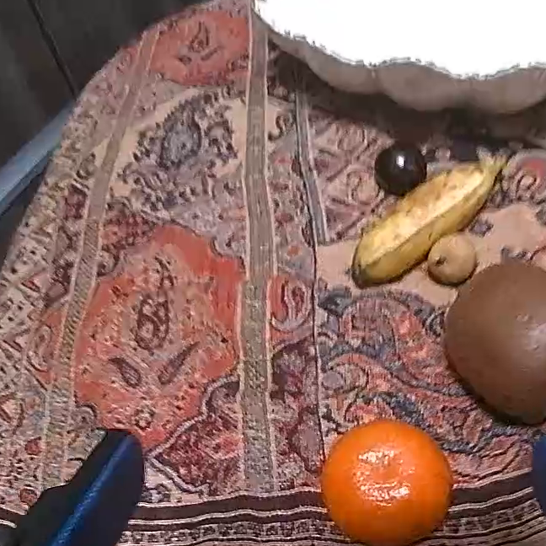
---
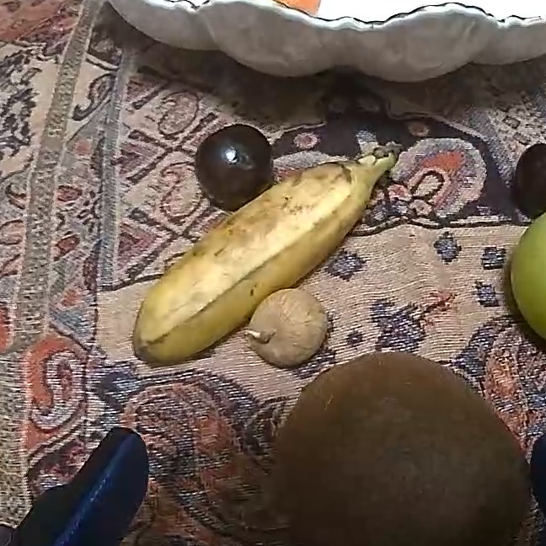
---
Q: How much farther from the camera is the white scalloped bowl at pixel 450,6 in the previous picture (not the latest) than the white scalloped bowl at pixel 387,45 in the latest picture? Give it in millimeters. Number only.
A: 224
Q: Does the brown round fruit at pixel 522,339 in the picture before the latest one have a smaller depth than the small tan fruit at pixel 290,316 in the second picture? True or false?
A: False.
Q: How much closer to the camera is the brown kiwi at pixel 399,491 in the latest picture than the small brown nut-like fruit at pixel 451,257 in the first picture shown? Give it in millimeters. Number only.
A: 133
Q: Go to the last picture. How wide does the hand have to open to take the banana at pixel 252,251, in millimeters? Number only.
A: 29
